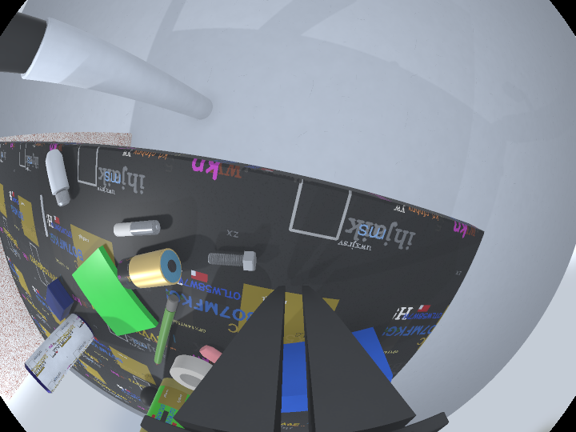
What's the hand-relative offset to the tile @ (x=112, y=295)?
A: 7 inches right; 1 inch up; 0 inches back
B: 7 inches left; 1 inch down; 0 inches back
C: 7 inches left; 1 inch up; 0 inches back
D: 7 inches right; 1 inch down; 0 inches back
B

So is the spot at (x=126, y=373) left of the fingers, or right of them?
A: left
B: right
A

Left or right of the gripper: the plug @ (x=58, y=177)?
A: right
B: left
B

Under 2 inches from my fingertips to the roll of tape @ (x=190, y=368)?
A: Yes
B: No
B

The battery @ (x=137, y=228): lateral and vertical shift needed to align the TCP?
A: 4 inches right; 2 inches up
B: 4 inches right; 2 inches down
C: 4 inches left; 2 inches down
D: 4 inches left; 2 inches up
D

